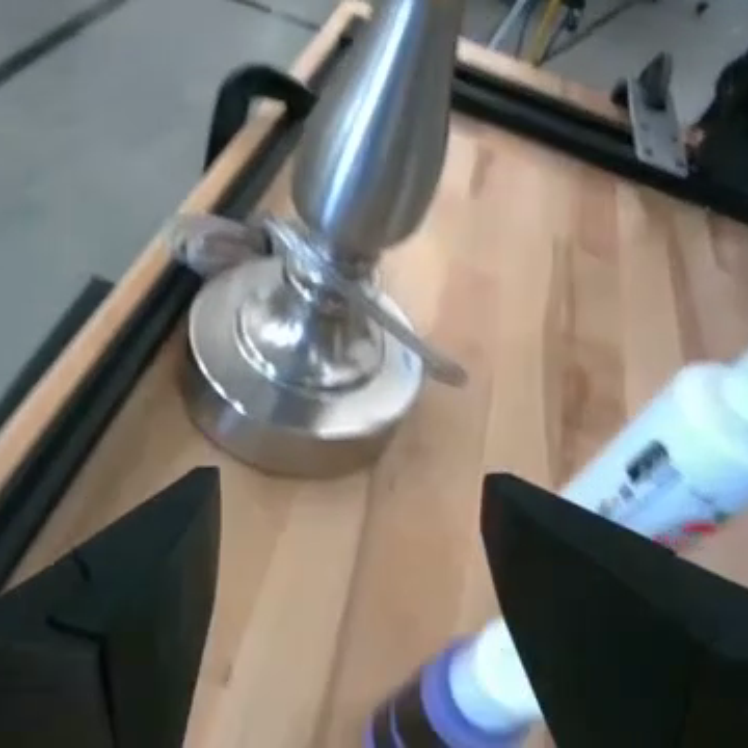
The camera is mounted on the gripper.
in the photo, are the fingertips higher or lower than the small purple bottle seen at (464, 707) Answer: higher
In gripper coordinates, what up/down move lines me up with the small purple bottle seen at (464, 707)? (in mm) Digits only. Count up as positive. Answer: -103
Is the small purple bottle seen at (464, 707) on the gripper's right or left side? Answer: right
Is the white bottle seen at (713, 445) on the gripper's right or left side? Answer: right
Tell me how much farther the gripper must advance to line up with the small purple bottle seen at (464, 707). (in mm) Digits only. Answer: 57
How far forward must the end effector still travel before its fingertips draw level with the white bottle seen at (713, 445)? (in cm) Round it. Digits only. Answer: 10
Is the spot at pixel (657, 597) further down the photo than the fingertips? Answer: yes
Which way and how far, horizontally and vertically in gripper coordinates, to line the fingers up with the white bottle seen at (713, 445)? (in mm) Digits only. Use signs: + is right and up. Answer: [127, -39]
